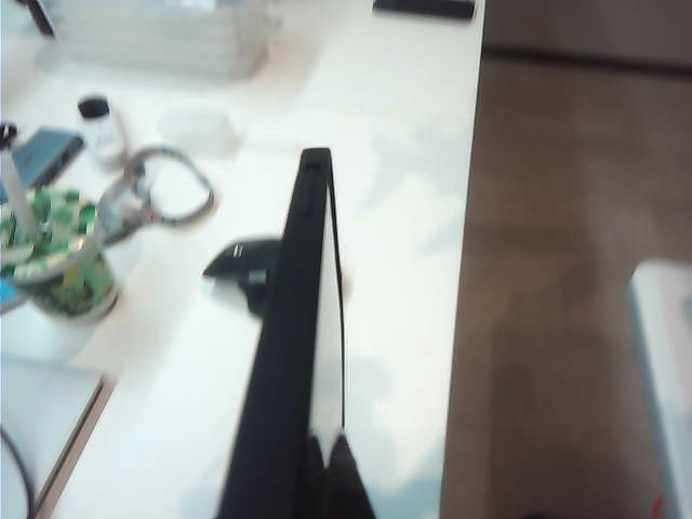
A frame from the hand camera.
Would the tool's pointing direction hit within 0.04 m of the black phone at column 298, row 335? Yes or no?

yes

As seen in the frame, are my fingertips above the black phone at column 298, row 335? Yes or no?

no

